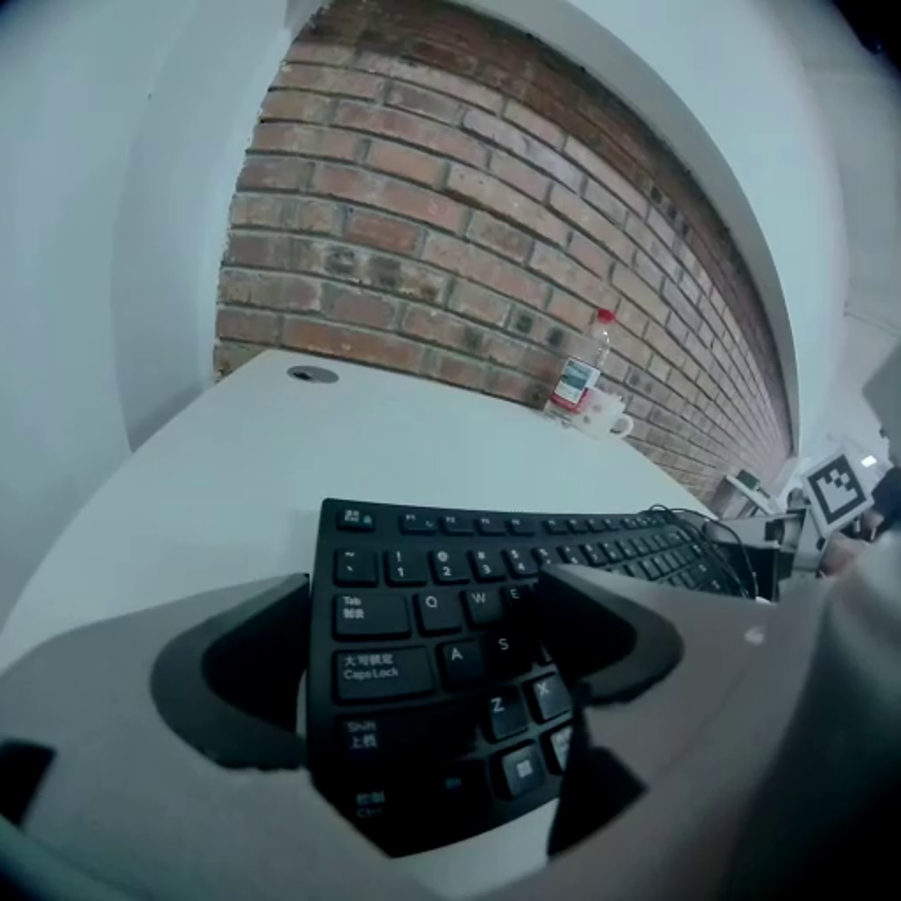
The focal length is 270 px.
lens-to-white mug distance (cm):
45.8
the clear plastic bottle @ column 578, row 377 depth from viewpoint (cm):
41.4
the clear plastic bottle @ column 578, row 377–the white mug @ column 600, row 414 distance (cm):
10.7
